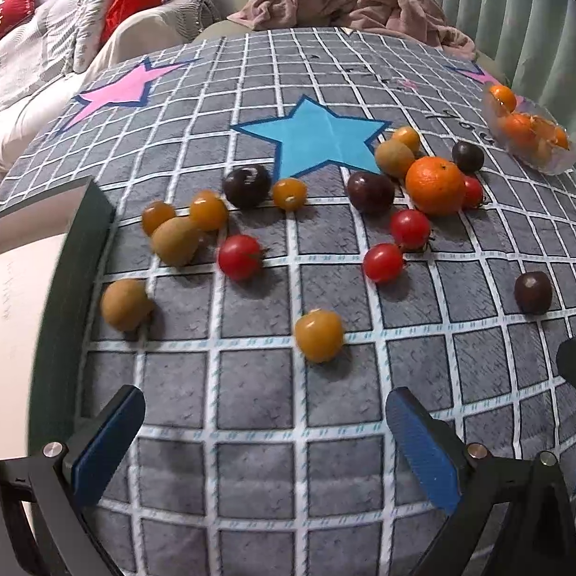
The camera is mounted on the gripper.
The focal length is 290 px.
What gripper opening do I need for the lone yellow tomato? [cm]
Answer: Best guess: 2.1 cm.
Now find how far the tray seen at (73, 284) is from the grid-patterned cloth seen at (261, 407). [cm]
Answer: Looks like 12.0 cm.
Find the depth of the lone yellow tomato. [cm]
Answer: I'd say 11.7 cm.
